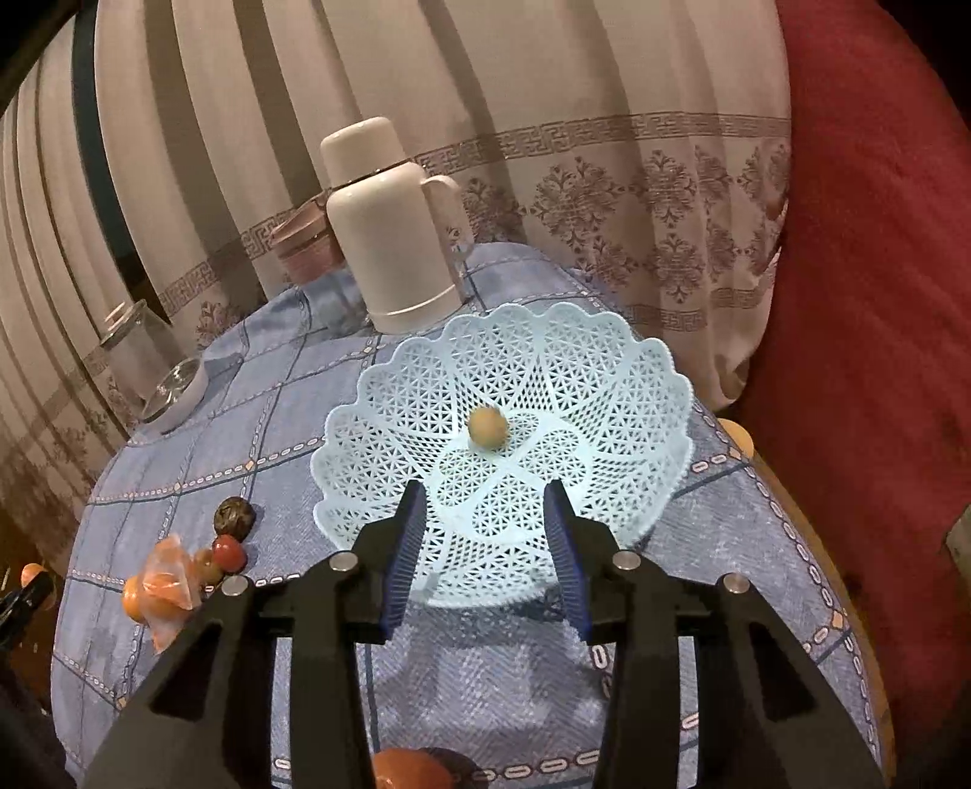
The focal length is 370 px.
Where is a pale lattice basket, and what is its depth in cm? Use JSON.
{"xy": [607, 365], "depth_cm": 23.9}
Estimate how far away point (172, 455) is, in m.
0.37
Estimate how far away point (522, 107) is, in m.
0.44
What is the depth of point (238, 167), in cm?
39.7
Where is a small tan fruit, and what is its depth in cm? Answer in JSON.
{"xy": [487, 426], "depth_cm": 23.8}
